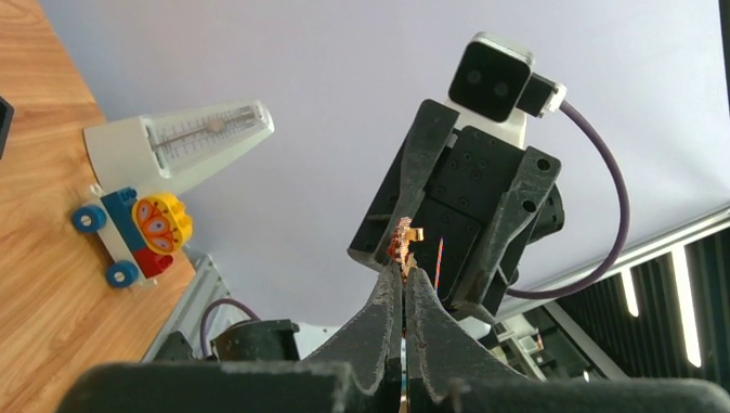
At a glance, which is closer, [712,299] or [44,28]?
[44,28]

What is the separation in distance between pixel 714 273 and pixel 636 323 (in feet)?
3.914

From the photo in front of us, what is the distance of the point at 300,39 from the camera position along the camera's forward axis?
694mm

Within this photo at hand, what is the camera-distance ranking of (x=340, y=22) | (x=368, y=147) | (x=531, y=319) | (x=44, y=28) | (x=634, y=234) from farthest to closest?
(x=531, y=319) > (x=634, y=234) > (x=368, y=147) > (x=340, y=22) > (x=44, y=28)

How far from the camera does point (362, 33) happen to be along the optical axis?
2.285ft

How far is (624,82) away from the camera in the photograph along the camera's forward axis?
74.0cm

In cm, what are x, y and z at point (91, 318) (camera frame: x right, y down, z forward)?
(-25.2, 10.4, 45.4)

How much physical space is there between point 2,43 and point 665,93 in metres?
0.900

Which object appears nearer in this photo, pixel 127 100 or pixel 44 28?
pixel 44 28

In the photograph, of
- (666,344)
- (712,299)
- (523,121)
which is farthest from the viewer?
(666,344)

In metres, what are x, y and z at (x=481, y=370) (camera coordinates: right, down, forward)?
(0.019, 0.026, 0.072)

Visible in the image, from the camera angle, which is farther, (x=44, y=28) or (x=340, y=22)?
(x=340, y=22)

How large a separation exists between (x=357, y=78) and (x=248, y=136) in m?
0.209

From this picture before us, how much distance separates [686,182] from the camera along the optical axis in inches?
31.54

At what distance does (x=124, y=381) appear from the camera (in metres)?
0.035

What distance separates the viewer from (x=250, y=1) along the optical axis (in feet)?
2.217

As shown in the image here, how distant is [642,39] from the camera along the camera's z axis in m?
0.721

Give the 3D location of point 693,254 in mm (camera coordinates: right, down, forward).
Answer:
(2333, 336, 3088)

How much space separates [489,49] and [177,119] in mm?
433

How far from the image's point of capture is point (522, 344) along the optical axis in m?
5.001

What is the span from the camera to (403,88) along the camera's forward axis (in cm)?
72.3

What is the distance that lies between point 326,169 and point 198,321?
288 millimetres

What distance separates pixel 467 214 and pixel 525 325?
532.5 cm
